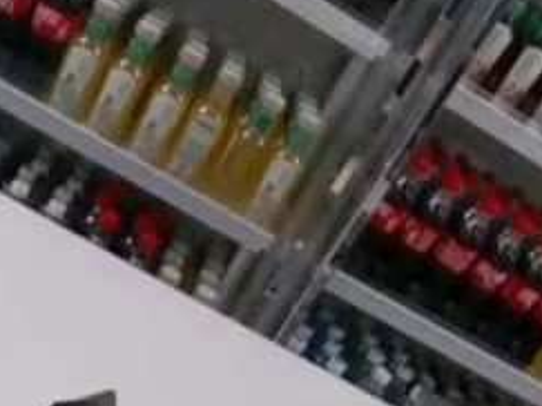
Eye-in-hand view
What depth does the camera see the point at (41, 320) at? ~508 millimeters
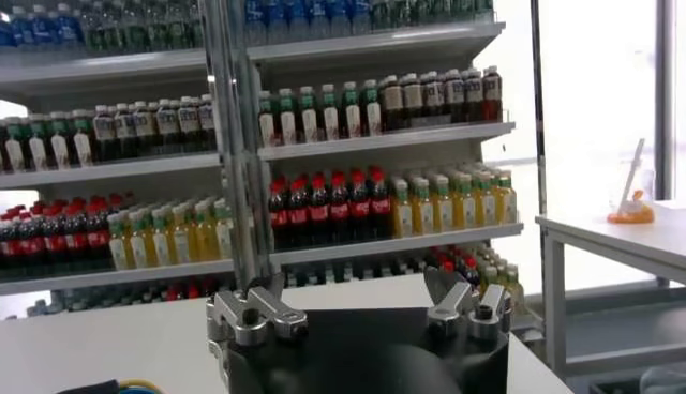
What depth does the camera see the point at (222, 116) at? ~1059 millimeters
